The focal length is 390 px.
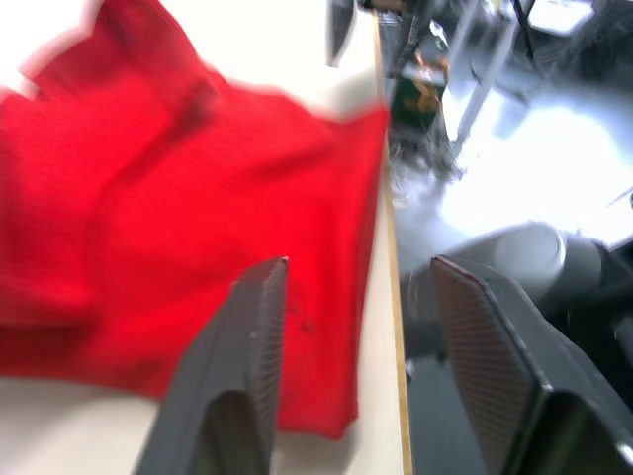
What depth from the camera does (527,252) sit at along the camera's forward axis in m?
0.330

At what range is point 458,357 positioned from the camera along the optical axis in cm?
8.2

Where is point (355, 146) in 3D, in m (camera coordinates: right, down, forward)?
(0.024, -0.055, 0.239)

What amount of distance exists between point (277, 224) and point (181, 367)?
132mm

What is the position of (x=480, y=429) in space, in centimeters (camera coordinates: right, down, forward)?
(3.0, 3.6, 7.1)

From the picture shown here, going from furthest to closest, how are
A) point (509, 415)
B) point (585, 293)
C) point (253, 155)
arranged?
point (585, 293), point (253, 155), point (509, 415)

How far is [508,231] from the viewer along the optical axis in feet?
1.184

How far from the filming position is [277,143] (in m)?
0.228

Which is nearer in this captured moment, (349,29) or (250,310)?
(250,310)

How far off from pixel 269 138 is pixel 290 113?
0.036 metres

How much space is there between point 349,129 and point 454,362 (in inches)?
7.75

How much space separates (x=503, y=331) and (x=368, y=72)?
29.9cm

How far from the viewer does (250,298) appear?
7.3cm

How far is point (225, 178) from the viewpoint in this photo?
0.199m

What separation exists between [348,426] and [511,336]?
89 mm

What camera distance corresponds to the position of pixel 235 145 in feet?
0.721

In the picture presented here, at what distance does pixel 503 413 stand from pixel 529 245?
311 mm

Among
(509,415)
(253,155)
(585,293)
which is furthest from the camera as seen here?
(585,293)

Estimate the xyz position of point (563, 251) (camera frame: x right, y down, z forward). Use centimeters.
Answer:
(20.0, 1.2, 31.3)

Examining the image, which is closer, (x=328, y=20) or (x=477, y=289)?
(x=477, y=289)

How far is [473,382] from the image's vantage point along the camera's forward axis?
74 mm

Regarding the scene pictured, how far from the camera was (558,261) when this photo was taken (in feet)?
1.022

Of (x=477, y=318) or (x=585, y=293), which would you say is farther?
(x=585, y=293)
